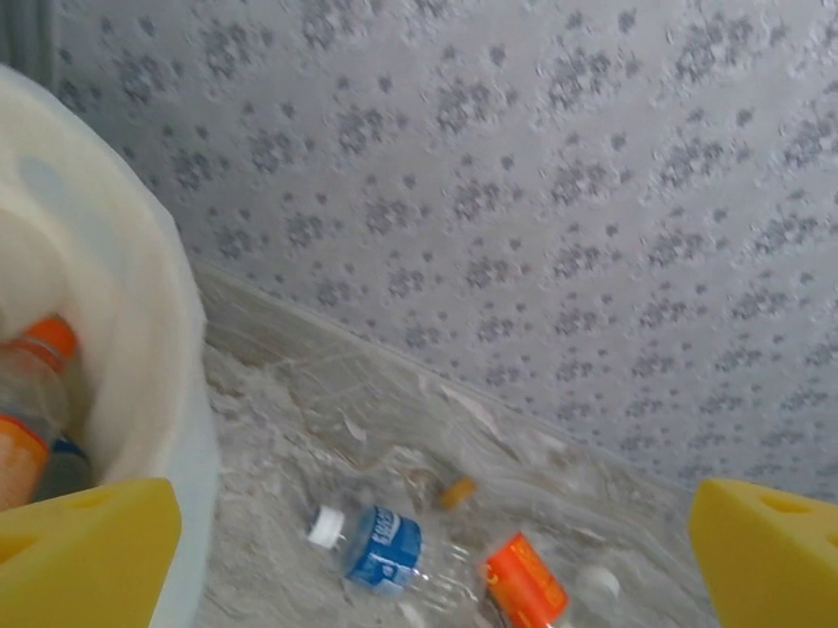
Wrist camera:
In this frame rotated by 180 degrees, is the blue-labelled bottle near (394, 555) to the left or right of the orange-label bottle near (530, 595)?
Right.
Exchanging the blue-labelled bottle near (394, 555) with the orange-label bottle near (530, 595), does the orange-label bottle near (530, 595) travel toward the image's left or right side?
Left.
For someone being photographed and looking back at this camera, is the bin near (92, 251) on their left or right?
Right.
